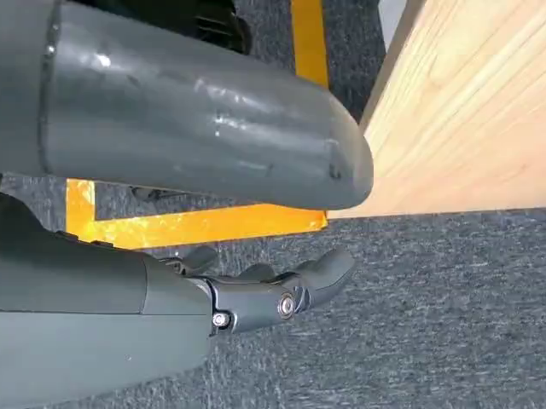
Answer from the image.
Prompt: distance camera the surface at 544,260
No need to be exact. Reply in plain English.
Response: Somewhere near 69 centimeters.

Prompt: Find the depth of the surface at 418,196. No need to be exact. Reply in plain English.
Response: The surface at 418,196 sits about 55 centimeters away.

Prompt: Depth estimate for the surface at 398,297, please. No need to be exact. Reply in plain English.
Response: Estimated at 69 centimeters.

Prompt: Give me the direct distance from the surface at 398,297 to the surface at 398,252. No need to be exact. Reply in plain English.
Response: About 8 centimeters.

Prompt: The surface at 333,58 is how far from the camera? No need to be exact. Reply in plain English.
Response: It's 77 centimeters away.

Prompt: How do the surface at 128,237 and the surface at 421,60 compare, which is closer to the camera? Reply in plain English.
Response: The surface at 421,60 sits closer.

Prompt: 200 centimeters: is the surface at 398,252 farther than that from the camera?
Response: no

